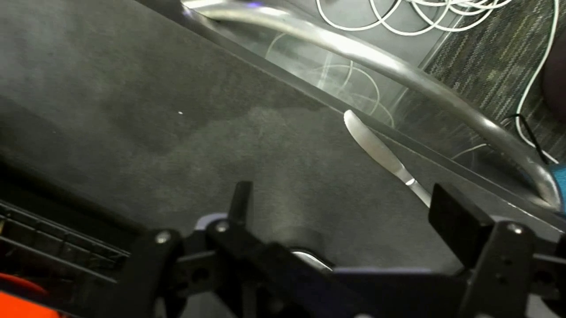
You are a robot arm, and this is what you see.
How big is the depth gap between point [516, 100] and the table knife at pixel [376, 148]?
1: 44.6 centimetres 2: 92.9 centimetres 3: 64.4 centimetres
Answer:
2
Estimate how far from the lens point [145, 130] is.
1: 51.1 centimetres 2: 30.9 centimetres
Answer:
2
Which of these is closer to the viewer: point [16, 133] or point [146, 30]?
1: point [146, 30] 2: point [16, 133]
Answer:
1
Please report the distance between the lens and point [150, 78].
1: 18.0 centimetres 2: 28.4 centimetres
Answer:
2
